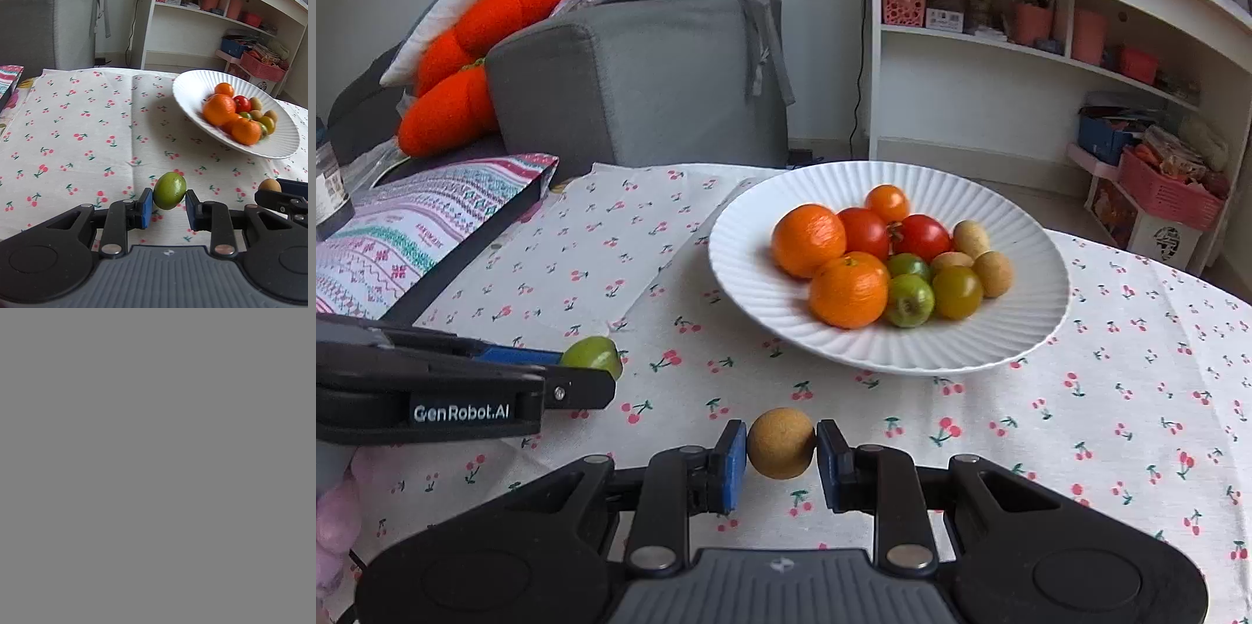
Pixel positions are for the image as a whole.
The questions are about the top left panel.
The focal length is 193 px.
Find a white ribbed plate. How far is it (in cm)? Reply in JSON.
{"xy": [285, 138], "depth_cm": 25.2}
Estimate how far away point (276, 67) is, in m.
1.001
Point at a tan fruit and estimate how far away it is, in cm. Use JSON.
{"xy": [270, 185], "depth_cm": 16.7}
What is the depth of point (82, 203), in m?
0.164
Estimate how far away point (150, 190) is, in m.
0.142
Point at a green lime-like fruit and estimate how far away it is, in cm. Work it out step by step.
Pixel: (170, 191)
Endpoints: (162, 209), (176, 172)
Span in pixels = sqrt((176 - 162)**2 + (209 - 172)**2) = 40 px
True span ~ 3.2 cm
Depth = focal length * true span / span in pixels = 193 * 3.2 / 40 = 15.4 cm
